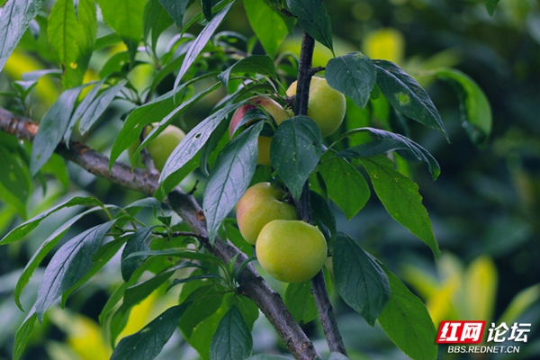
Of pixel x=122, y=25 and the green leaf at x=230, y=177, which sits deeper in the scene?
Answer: Pixel x=122, y=25.
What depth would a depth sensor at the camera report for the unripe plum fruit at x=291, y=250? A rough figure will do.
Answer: 54 cm.
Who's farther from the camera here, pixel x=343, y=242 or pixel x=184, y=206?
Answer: Pixel x=184, y=206.
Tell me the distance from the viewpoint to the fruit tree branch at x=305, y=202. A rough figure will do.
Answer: 57 cm.
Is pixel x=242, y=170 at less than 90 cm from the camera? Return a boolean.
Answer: True
